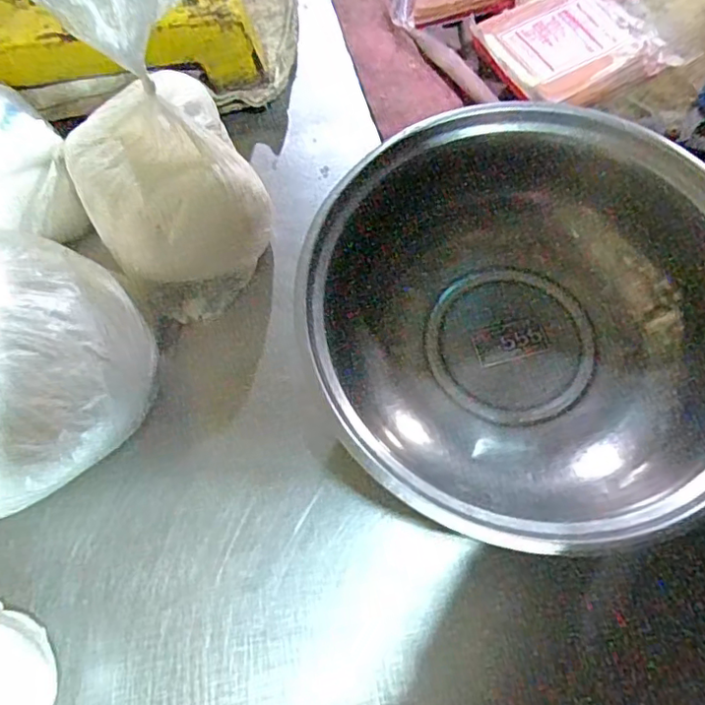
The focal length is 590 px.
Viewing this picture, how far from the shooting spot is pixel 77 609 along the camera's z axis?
37.6 cm

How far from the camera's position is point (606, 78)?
0.457m

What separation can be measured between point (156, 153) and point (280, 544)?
26.9 centimetres

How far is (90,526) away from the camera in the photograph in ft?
1.284

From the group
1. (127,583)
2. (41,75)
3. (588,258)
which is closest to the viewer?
(127,583)

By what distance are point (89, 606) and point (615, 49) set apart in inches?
21.76

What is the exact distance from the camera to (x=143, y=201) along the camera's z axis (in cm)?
38.3

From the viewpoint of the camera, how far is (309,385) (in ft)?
1.357

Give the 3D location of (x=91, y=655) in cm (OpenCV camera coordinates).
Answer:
(-15.7, 18.0, 36.8)

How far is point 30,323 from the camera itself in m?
0.306

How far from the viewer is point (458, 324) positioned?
1.412 feet

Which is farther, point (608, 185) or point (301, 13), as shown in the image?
point (301, 13)

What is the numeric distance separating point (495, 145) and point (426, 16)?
213 millimetres

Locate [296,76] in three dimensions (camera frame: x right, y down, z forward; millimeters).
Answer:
(-51, -256, 529)

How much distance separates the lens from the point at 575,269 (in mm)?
430

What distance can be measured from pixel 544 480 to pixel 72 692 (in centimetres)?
30.9

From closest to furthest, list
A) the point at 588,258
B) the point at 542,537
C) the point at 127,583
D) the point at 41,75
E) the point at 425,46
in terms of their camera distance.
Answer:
the point at 542,537 < the point at 127,583 < the point at 588,258 < the point at 41,75 < the point at 425,46

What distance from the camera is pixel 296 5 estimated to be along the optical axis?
1.801ft

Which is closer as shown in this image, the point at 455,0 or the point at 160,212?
the point at 160,212

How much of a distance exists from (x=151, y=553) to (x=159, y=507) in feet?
0.092

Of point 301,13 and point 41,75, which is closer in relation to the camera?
point 41,75

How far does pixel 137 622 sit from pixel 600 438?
1.021 ft

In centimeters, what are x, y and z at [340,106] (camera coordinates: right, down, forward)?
(-1.1, -22.2, 51.7)
